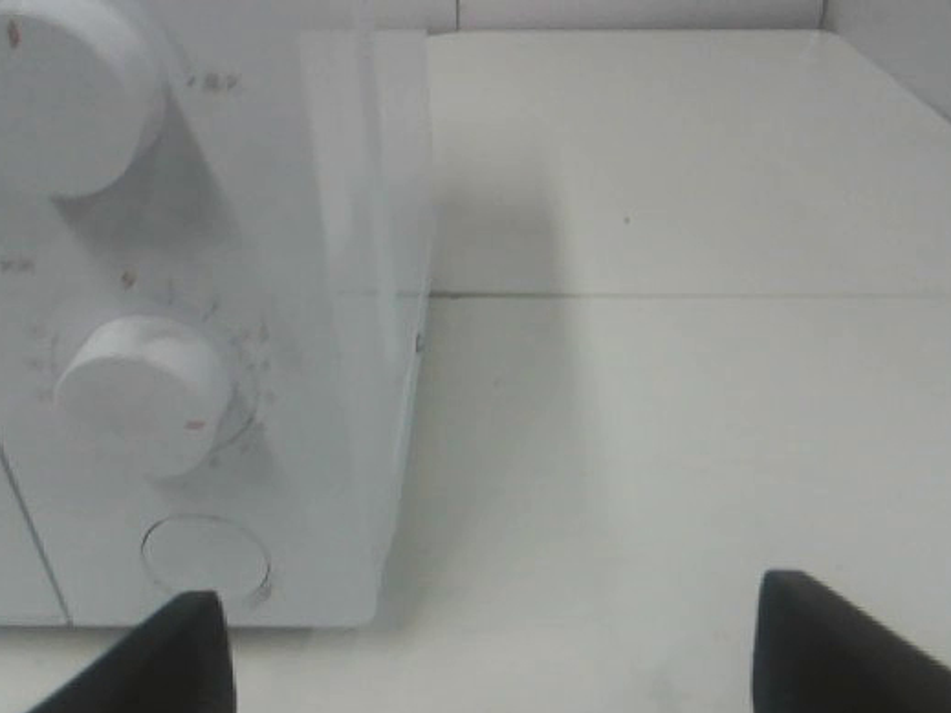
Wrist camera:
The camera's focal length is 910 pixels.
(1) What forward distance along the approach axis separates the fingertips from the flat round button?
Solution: 128 millimetres
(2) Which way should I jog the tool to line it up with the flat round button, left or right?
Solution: left
